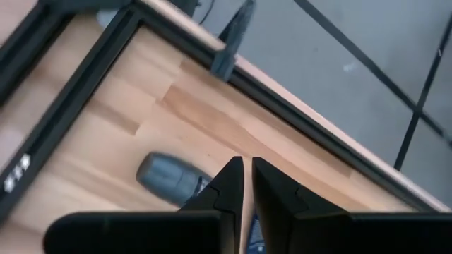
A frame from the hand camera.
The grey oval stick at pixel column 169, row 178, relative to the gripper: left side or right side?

Left

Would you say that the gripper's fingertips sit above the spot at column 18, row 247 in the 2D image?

Yes

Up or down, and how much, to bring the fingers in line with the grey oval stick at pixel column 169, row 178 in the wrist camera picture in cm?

6.2 cm down

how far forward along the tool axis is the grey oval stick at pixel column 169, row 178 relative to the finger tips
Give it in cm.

Approximately 8.9 cm

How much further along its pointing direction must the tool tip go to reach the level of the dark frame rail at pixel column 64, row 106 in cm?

Approximately 10.4 cm

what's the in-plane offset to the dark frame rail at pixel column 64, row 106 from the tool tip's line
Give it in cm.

15.9 cm to the left; 0.5 cm up

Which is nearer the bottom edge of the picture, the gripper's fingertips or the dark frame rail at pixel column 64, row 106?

The gripper's fingertips

